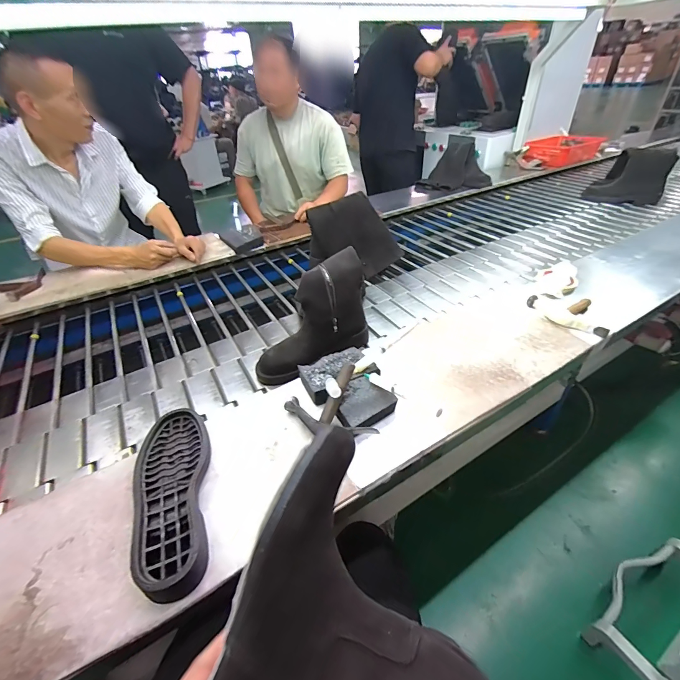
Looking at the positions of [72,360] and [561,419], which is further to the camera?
[561,419]

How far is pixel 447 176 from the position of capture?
1718mm

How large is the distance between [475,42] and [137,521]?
2.78 m

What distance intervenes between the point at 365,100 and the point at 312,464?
2218mm

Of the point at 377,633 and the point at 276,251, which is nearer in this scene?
the point at 377,633

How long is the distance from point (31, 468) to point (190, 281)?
671 millimetres

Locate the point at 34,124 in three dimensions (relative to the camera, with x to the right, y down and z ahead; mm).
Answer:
(-889, -626, 1019)

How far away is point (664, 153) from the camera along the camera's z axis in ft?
4.72

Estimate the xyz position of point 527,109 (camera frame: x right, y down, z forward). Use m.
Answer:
(0.995, -1.224, 1.863)

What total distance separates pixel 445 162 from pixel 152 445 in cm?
179.7

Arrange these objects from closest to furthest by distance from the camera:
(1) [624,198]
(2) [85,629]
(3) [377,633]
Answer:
(3) [377,633], (2) [85,629], (1) [624,198]

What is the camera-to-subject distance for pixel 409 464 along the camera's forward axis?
0.53 m

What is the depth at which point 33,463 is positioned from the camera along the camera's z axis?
2.063 ft

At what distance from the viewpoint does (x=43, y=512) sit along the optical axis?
49.1 centimetres

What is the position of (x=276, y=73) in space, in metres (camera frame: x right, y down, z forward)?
(-0.241, -1.019, 1.338)

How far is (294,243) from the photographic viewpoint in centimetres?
131.4

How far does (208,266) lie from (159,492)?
82.6 centimetres

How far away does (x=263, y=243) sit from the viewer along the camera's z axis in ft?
4.04

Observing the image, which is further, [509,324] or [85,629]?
[509,324]

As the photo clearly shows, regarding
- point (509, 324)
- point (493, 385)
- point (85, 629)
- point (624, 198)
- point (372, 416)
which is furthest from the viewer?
point (624, 198)

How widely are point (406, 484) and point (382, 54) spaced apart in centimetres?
202.4

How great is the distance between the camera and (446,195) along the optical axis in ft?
5.38

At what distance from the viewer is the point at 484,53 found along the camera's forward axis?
2.00 meters
